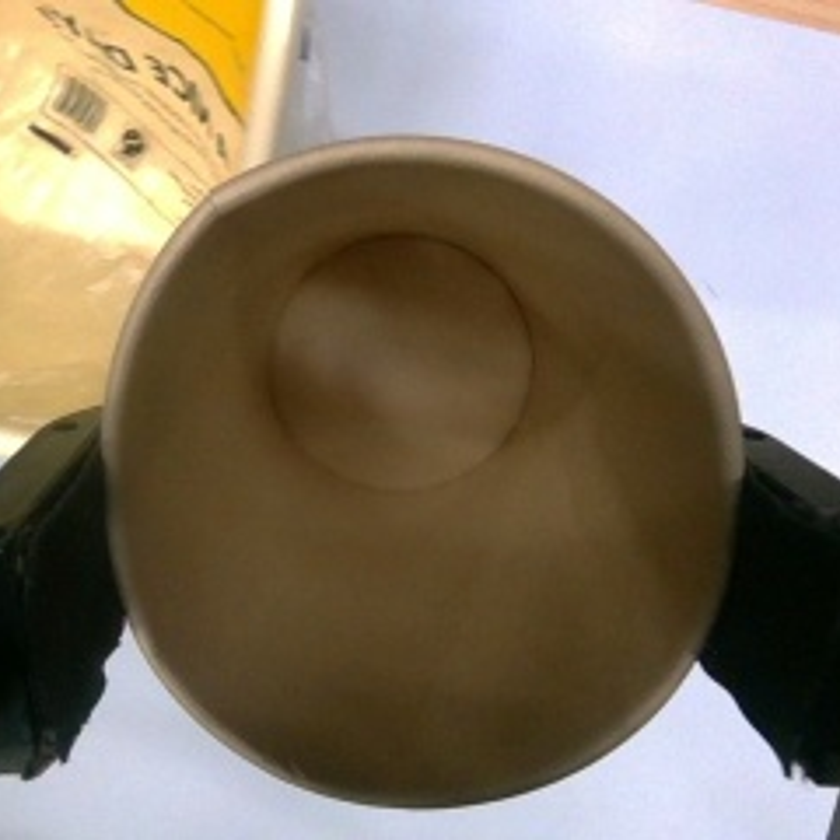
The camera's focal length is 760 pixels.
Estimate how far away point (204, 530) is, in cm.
10.1
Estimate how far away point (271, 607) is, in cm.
10.2
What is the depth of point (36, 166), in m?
0.32
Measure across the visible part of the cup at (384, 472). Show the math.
Actual size ≈ 6.8 cm
Edge pixels: (110, 472), (740, 472)
Apparent size = 740 - 110 = 630 px
